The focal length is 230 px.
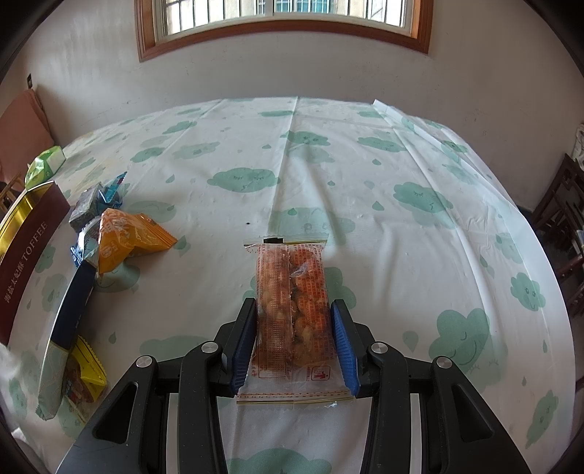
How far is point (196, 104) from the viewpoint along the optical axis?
0.438 metres

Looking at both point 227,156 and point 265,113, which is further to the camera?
point 265,113

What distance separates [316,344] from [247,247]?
0.080 m

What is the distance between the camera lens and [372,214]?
182 millimetres

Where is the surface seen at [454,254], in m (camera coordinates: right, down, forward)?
(0.137, 0.006, 0.155)

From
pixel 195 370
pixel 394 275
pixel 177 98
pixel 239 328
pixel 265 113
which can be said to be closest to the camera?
pixel 195 370

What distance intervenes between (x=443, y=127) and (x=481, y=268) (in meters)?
0.437

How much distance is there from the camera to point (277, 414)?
9.1 centimetres

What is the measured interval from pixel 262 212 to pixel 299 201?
0.109 ft

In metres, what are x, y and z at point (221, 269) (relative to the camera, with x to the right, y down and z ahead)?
(-0.049, 0.015, 0.146)

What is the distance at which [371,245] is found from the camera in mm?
161

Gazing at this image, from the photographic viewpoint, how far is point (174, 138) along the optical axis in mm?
297

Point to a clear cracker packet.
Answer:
[292,302]

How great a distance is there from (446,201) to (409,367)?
0.205 metres

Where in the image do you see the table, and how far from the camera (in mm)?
(419, 255), 155 mm

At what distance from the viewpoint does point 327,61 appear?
77.5cm

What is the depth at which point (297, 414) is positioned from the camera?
0.299ft

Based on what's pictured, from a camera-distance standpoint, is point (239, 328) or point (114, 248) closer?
point (239, 328)

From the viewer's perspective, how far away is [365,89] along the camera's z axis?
0.854 meters
